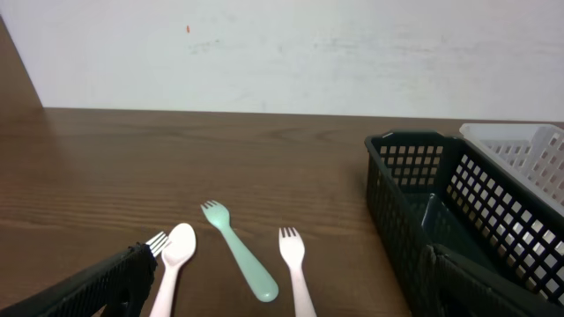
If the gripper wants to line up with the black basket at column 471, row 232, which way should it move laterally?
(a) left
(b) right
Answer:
b
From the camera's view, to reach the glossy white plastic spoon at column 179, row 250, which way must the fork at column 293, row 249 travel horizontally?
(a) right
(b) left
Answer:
b
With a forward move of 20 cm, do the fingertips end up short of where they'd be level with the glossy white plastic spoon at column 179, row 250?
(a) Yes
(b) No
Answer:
b
